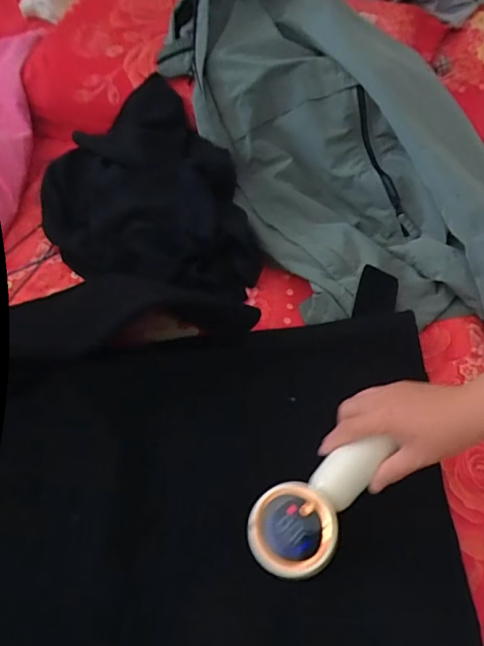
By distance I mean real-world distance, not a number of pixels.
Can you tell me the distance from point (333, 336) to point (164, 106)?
44.3cm

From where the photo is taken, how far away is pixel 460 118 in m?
0.659

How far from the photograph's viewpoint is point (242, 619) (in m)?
0.400

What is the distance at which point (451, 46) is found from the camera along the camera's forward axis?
0.877 m

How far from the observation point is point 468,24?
894 mm

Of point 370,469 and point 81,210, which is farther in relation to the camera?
point 81,210

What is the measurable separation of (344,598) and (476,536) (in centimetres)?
14.6

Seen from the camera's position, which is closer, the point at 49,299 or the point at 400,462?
the point at 400,462

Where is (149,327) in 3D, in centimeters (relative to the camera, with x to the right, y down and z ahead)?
(-11.1, 0.6, 57.6)

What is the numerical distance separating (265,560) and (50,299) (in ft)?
1.331

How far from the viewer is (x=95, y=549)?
0.428 m

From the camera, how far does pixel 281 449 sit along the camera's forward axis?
0.492 metres

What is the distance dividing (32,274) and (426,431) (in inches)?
20.85

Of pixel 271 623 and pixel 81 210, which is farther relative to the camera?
pixel 81 210

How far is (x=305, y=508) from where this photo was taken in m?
0.385

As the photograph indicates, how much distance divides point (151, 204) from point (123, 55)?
35.1 cm

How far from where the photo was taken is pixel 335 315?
22.82 inches

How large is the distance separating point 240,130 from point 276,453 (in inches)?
17.75

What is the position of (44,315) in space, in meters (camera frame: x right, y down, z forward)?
(-0.233, -0.008, 0.569)

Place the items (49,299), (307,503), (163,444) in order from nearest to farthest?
(307,503) < (163,444) < (49,299)

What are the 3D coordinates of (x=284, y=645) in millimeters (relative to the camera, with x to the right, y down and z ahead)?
(35, 262, 391)

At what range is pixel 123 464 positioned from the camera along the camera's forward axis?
0.474 m

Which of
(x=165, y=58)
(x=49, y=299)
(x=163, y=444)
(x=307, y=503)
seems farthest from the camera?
(x=165, y=58)
